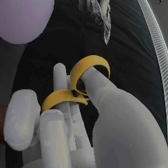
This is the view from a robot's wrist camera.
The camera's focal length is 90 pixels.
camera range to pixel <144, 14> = 1641 mm.
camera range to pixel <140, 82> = 1010 mm.
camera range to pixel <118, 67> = 948 mm.
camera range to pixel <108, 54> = 953 mm.
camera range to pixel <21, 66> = 655 mm.
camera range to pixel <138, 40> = 1265 mm.
